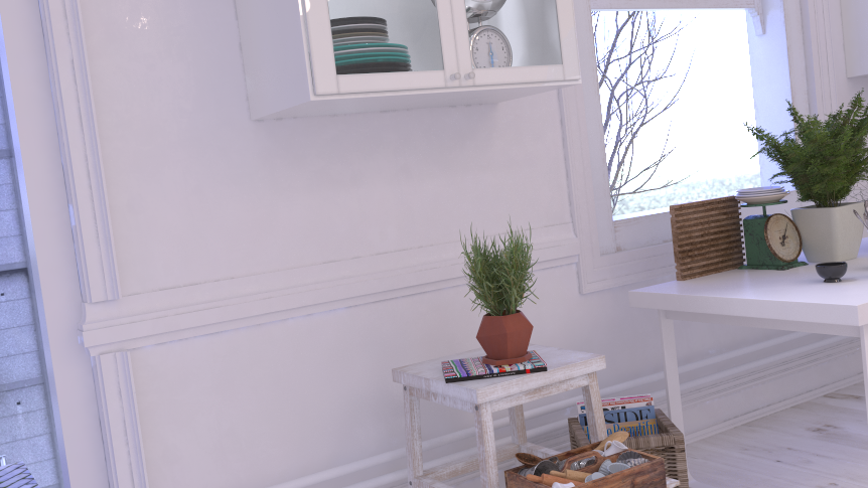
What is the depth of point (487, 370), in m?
2.22
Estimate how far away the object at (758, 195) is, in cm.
282.6
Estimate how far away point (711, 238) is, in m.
2.83
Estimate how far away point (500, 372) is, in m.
2.22
